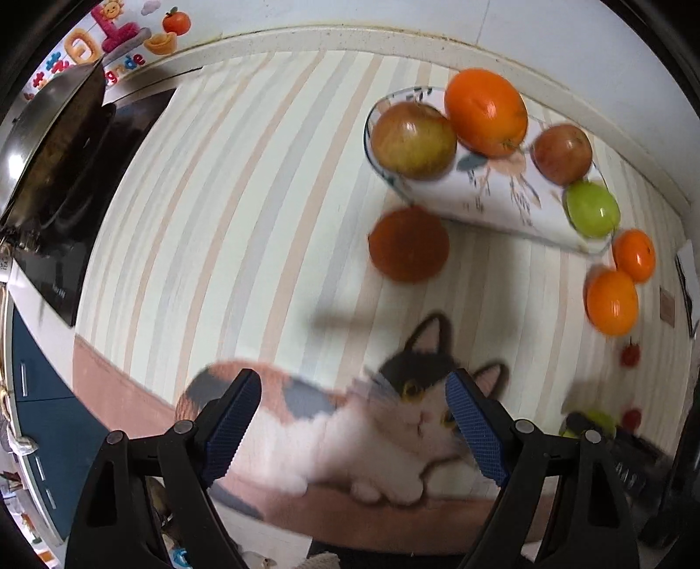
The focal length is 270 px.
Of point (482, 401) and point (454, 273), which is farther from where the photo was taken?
point (454, 273)

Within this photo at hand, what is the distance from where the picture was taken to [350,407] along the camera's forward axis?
0.191 m

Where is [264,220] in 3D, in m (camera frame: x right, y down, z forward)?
(-0.076, -0.067, 0.219)

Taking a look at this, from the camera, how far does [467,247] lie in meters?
0.206

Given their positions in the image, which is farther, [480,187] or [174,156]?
[174,156]

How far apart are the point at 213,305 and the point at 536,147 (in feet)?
1.110

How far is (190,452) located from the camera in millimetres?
61

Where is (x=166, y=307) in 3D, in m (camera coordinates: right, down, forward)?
(-0.177, 0.010, 0.212)

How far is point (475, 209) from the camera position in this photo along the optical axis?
198 millimetres

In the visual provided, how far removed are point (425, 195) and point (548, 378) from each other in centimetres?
19.3

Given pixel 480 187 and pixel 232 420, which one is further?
pixel 480 187

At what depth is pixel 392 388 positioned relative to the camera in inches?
7.56

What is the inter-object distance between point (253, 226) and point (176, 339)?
127 mm

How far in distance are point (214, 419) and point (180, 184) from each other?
0.881 ft

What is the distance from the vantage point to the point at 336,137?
0.752 feet

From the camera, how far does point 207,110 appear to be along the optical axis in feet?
0.822

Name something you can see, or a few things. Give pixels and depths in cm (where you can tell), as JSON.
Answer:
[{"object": "dark orange fruit", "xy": [408, 244], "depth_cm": 15.7}, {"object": "calico cat", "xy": [393, 420], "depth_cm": 18.8}, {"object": "shiny metal pan", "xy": [47, 131]}, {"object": "small green apple", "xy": [592, 209]}, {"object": "oval plate", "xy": [503, 193], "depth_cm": 20.4}]

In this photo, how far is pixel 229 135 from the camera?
0.239m
